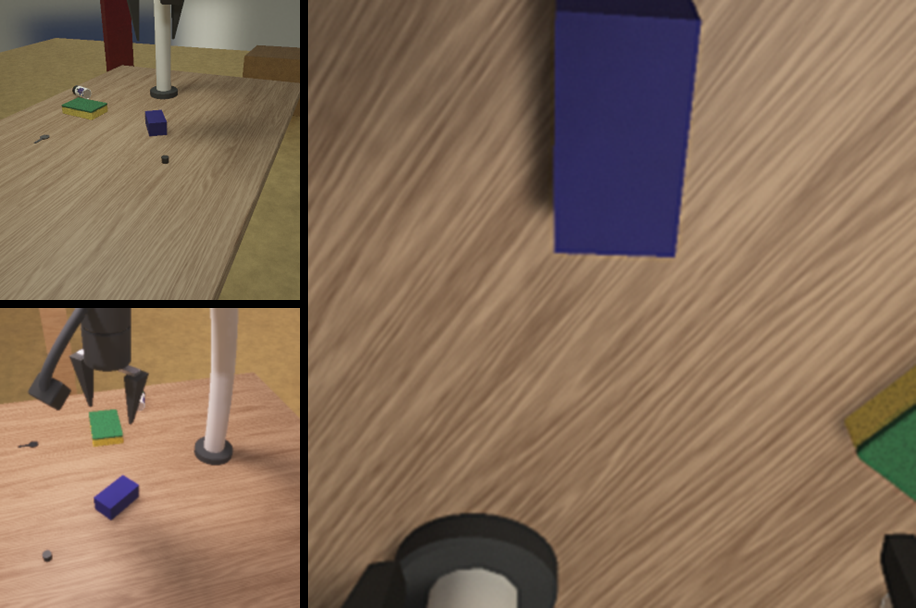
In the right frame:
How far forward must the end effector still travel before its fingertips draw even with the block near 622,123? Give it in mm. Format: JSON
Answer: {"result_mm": 188}
